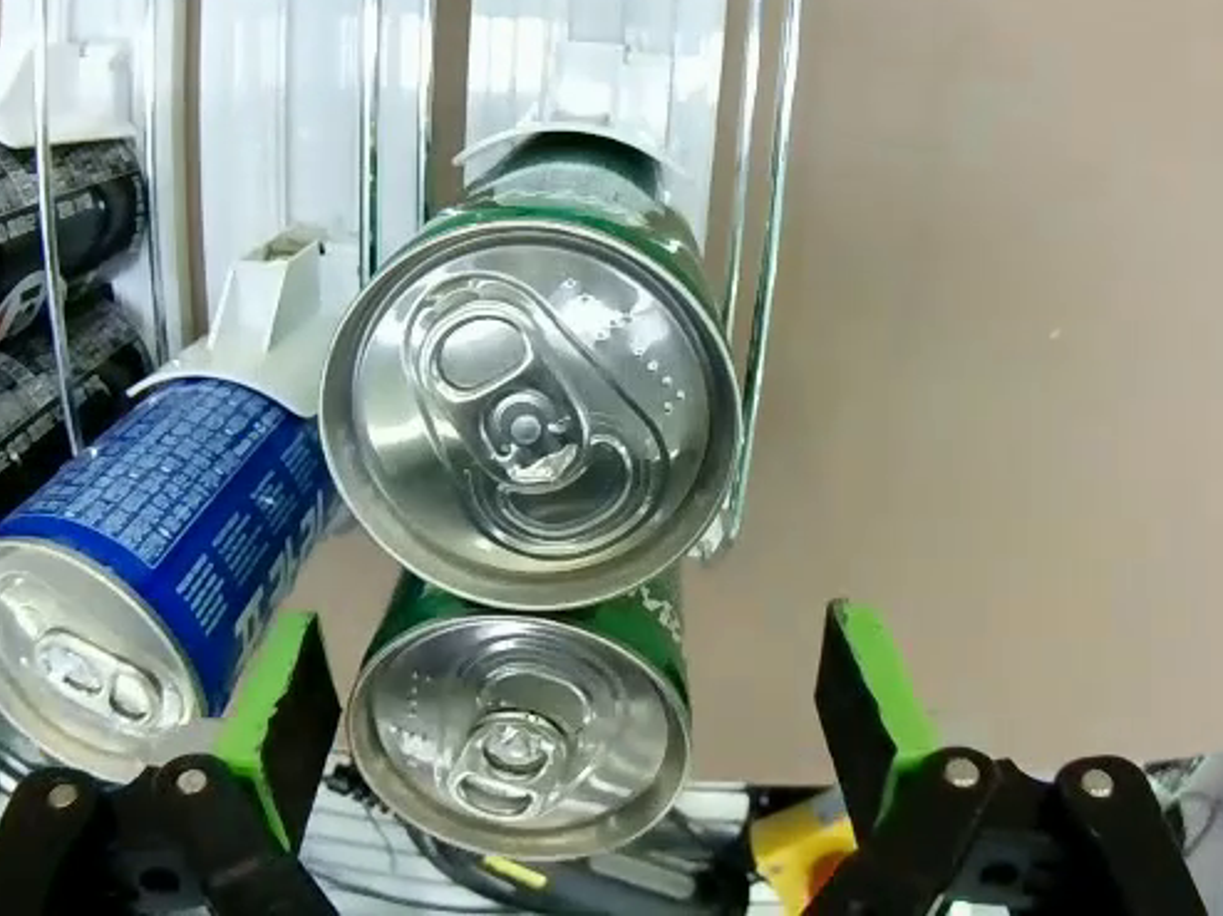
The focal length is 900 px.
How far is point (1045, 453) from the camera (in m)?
0.260
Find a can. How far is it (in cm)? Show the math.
Pixel: (532, 393)
Endpoints: (327, 448), (718, 320)
Span in pixels = √((718 − 327)² + (448 − 320)²) = 411 px
Real span ≈ 5.0 cm
Distance from the camera = focal length × real span / span in pixels = 900 × 5.0 / 411 = 10.9 cm
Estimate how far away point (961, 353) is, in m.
0.250
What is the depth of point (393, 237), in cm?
23.6
